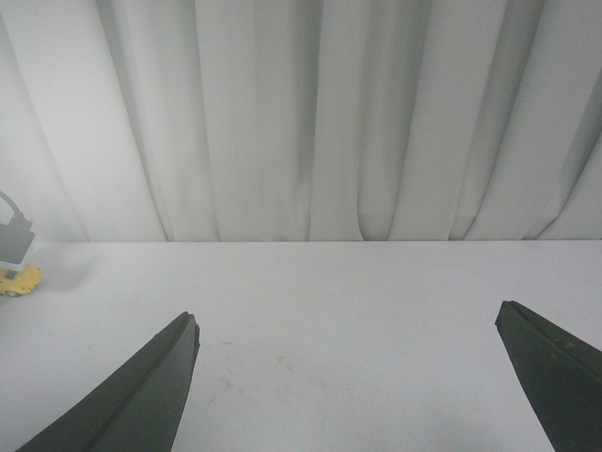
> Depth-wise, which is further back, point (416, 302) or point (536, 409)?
Point (416, 302)
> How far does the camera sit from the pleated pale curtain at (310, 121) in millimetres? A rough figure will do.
486 mm
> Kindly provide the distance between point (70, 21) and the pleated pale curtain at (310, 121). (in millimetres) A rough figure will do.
289 mm
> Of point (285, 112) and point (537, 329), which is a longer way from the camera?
Point (285, 112)
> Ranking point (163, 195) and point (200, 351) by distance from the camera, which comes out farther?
Point (163, 195)
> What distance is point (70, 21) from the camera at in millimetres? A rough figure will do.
402 mm
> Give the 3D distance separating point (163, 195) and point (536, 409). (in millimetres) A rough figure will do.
540 mm
